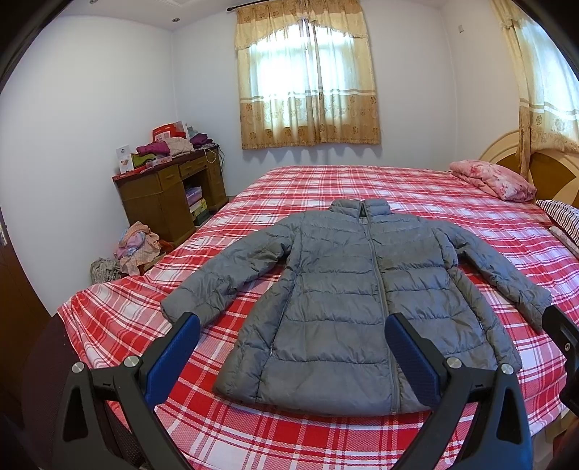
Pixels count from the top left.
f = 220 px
Prompt: The surface at [401, 254] from the grey puffer jacket @ [354, 289], distance? (Unit: centimetres) Reply in plain English.
Response: In the real scene, the surface at [401, 254] and the grey puffer jacket @ [354, 289] are separated by 15.5 cm, point to point.

Prompt: The grey puffer jacket @ [354, 289] is how far from the camera? (Unit: centimetres) Reply in plain English.
Response: In camera coordinates, the grey puffer jacket @ [354, 289] has a depth of 41.6 cm.

Prompt: Is it the cluttered wooden desk @ [159, 195] or the surface at [161, 286] that's farther from the camera? Reply in plain English.
Response: Of the pair the cluttered wooden desk @ [159, 195] and the surface at [161, 286], the one farther out is the cluttered wooden desk @ [159, 195].

Prompt: The surface at [143, 130] is it farther from camera than the surface at [402, 178]?
Response: yes

Prompt: Quick one: depth of the surface at [401, 254]? (Unit: centimetres) Reply in plain English.
Response: The surface at [401, 254] has a depth from the camera of 46.8 cm.

Prompt: What's the z-distance of the surface at [452, 272] from the camera? (Unit: centimetres) Reply in plain English.
Response: The distance between the lens and the surface at [452, 272] is 39.6 cm.

Prompt: Estimate the distance that separates the surface at [452, 272] and the cluttered wooden desk @ [159, 195]. (Unit: centimetres) Reply in plain English.
Response: The cluttered wooden desk @ [159, 195] lies at a distance from the surface at [452, 272] of about 192.7 cm.

Prompt: closer one? the surface at [178, 127] / the surface at [429, 239]
Reply in plain English.
Response: Between the surface at [178, 127] and the surface at [429, 239], the one more in the foreground is the surface at [429, 239].

